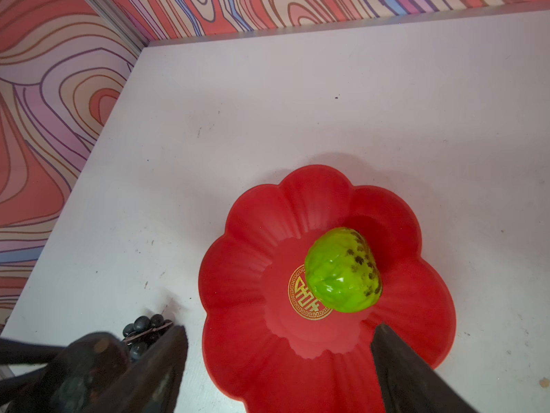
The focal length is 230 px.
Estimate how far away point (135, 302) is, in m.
0.369
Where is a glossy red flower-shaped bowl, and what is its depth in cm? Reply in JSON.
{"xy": [286, 351], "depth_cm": 26.3}
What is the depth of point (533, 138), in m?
0.243
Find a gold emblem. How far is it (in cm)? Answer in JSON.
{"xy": [305, 303], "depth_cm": 27.4}
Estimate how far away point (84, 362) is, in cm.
13.6
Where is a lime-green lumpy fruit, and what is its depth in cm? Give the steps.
Location: (344, 280)
Edge pixels: (308, 284), (373, 259)
Span in the image = √((373 − 308)² + (284 − 259)²) = 70 px
Real span ≈ 6.5 cm
Depth = focal length × real span ÷ span in the image = 230 × 6.5 ÷ 70 = 21.4 cm
